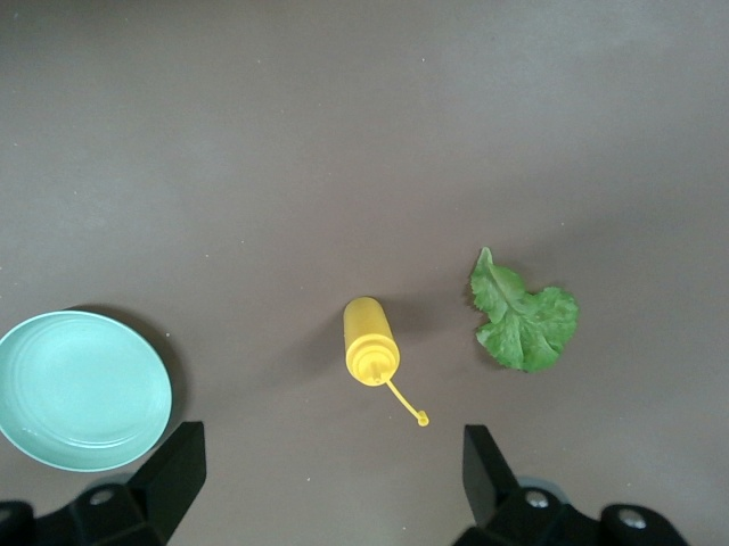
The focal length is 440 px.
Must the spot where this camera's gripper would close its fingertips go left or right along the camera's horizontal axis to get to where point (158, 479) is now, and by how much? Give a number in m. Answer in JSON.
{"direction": "left", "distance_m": 0.045}

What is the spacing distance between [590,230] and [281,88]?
38.9cm

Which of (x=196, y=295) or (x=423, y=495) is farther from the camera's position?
(x=423, y=495)

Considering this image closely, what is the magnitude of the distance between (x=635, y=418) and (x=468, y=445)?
568mm

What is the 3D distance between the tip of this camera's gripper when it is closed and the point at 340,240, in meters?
0.354

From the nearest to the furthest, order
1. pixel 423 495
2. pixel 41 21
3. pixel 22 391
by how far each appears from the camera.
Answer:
pixel 41 21, pixel 22 391, pixel 423 495

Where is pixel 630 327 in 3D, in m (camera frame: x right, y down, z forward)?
(0.334, 0.066, 0.555)

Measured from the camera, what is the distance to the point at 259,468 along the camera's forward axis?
0.560 meters

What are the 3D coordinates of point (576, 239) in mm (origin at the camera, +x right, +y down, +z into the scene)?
(251, -42, 525)

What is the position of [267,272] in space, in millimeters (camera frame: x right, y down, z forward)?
(-115, -3, 505)

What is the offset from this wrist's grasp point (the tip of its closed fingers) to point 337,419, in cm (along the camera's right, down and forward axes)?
(-2.6, 12.2, 38.9)

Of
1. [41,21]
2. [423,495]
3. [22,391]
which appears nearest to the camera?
[41,21]

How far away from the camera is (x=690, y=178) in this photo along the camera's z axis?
51.8 centimetres

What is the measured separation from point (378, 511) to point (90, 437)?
1.229 feet

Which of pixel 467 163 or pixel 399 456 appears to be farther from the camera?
pixel 399 456

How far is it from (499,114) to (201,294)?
1.287 ft

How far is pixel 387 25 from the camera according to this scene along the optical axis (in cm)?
45.7

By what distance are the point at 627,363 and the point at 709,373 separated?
11.8cm

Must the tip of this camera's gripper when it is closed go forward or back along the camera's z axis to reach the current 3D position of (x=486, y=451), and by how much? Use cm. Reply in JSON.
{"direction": "back", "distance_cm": 3.6}

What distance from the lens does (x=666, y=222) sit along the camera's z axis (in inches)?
20.78

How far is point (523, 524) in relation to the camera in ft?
0.311

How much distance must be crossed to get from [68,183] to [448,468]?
566 mm

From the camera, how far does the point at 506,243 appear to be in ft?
1.704

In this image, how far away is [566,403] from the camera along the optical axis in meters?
0.573

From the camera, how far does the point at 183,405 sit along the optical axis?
0.534 m

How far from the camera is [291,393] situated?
541 mm
